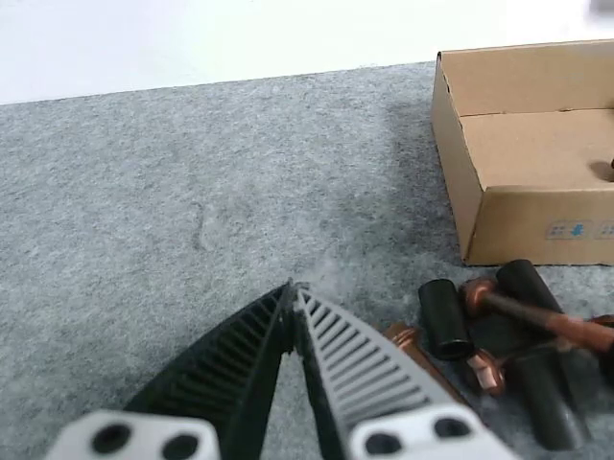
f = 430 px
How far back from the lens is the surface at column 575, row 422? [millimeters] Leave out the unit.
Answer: 159
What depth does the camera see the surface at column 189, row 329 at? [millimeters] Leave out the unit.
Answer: 224
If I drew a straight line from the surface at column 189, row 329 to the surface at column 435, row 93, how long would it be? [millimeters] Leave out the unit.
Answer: 228
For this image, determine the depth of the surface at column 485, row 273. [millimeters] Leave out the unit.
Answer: 228
